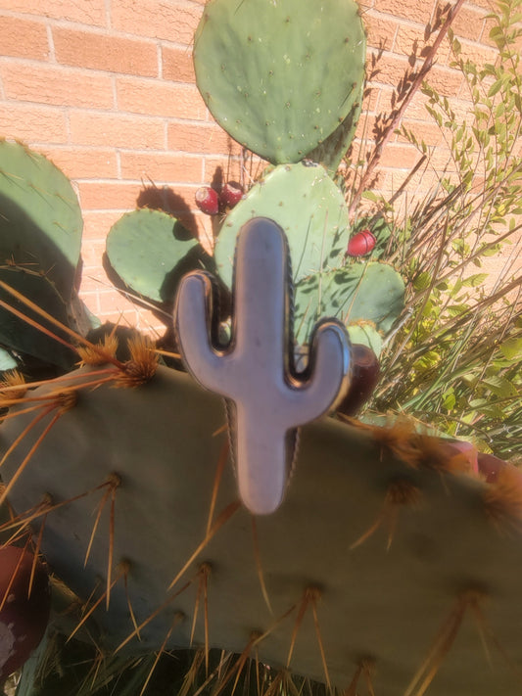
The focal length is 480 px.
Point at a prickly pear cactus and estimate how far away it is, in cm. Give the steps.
Position in the image: (294, 215)
Edge pixels: (217, 237), (346, 207)
Size in the image = √((346 − 217)² + (237 − 207)²) = 132 px
Physical size ≈ 16.8 cm
Distance from the camera = focal length × physical size / size in the image = 480 × 16.8 / 132 = 61.1 cm
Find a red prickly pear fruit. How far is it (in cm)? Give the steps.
Position in the image: (360, 380)
Edge pixels: (351, 415), (368, 348)
Size in the image = √((368 − 351)² + (415 − 348)²) = 69 px
Physical size ≈ 5.1 cm
Distance from the camera = focal length × physical size / size in the image = 480 × 5.1 / 69 = 35.5 cm
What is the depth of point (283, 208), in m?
0.602
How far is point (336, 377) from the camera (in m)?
0.240
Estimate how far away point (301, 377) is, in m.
0.252
